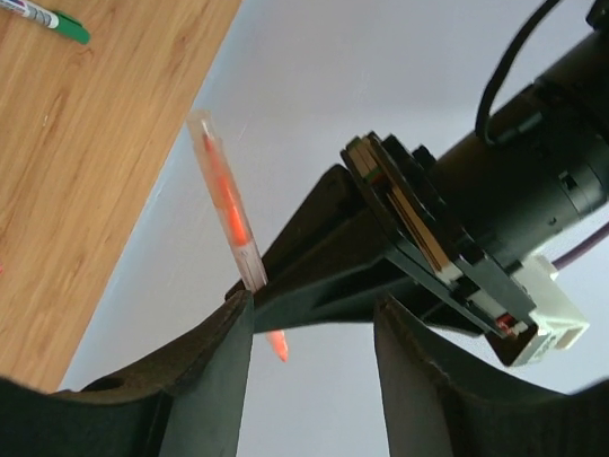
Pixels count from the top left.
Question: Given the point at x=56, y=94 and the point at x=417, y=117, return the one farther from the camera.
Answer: point at x=417, y=117

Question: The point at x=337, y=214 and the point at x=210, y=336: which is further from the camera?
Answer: point at x=337, y=214

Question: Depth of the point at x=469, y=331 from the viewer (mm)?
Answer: 209

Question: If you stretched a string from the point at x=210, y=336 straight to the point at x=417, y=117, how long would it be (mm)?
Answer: 727

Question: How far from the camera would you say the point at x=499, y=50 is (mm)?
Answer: 759

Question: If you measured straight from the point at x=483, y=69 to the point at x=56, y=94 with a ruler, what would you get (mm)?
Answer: 670

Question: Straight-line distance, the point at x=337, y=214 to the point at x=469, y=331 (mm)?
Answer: 95

